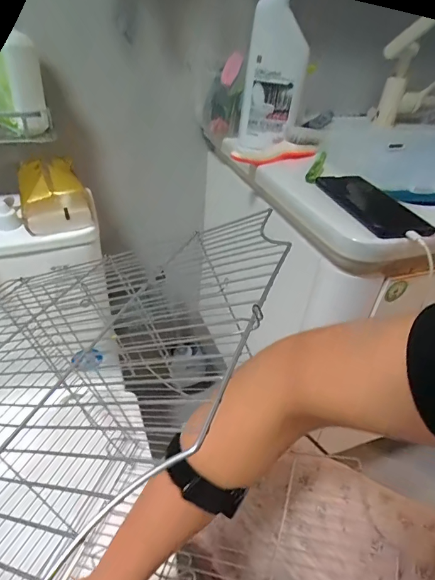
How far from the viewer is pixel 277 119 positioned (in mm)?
621

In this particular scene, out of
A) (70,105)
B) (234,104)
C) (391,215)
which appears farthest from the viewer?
(70,105)

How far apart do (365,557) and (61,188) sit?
23.47 inches

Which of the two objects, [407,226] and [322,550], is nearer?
[322,550]

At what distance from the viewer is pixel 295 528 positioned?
0.458 meters

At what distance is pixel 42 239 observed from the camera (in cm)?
55.6

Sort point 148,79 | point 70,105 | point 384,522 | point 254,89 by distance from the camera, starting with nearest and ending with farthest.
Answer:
point 384,522 < point 254,89 < point 148,79 < point 70,105

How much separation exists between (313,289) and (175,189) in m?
0.528

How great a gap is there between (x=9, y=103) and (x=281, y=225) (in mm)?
436

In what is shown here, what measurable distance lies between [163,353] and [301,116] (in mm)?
582

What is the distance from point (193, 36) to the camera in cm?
63.6

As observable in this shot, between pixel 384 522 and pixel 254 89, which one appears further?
pixel 254 89

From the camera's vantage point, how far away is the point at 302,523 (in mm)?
452

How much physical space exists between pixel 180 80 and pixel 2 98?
32.6 cm

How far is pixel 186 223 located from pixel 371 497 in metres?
0.722

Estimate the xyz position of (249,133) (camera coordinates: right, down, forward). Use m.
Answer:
(0.054, -0.259, 0.633)

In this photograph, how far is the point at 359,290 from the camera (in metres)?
0.502

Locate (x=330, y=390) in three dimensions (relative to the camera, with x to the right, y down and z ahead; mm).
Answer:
(78, 69, 263)

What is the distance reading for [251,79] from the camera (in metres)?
0.590

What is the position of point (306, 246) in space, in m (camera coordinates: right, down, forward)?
(0.121, -0.060, 0.523)

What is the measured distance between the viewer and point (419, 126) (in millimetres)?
942

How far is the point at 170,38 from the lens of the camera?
0.693 m

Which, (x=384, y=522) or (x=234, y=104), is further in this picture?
(x=234, y=104)
